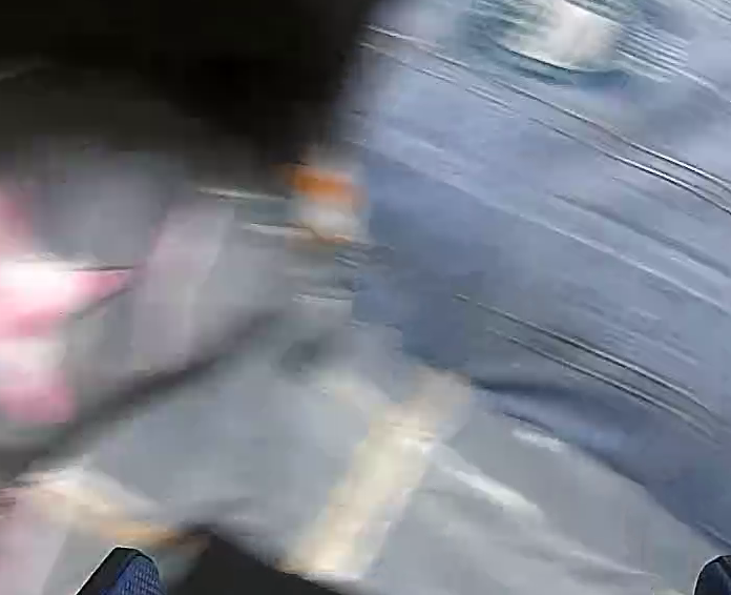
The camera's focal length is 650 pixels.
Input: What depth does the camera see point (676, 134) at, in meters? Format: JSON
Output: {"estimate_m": 0.405}
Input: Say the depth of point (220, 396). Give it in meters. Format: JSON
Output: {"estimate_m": 0.296}
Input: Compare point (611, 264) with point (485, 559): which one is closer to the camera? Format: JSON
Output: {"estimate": "point (485, 559)"}
